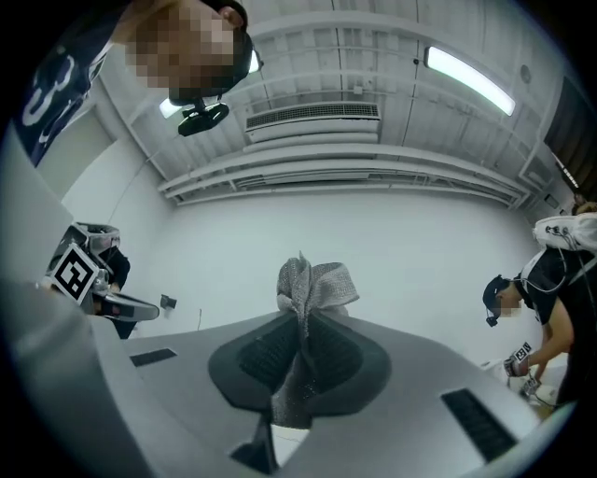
In this picture, how far from the camera is the cloth located at (313, 282)? Answer: 0.11 m
Looking at this photo, what's the depth of the surface at (398, 231)? Answer: 1.10 m
What is the depth value of the surface at (170, 245)? Answer: 1.69 m
Which one is deeper in the image, the surface at (183, 189) or the surface at (298, 116)? Answer: the surface at (183, 189)
Estimate the distance that separates the cloth located at (313, 282) and the surface at (298, 116). Answer: 1.53 m
